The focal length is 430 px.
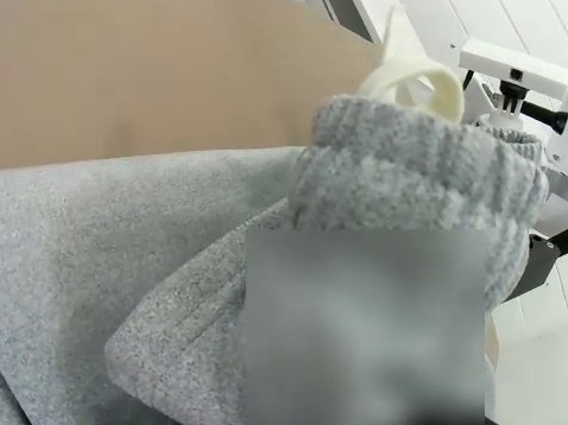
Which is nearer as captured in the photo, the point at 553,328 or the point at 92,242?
the point at 92,242

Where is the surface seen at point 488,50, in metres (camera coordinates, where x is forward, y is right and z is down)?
(0.246, 0.133, -0.107)

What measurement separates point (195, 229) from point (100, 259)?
0.182 feet

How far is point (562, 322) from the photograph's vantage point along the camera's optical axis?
144.9 cm

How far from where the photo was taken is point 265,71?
31.0 centimetres

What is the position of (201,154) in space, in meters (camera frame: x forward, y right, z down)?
(0.220, -0.043, -0.030)

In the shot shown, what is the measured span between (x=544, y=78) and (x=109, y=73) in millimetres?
247

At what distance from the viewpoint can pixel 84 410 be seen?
122 millimetres

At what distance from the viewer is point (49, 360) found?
119mm

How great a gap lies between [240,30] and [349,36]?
276 mm

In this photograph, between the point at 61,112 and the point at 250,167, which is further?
the point at 250,167

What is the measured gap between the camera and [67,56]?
16.8 centimetres

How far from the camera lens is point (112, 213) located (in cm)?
16.5

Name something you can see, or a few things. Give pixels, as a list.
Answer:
- white drawstring (406, 78)
- ribbed waistband (424, 170)

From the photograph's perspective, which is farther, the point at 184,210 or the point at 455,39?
the point at 455,39

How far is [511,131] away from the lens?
0.26 metres

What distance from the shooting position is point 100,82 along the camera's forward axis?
7.11 inches

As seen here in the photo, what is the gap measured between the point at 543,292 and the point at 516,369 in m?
0.37
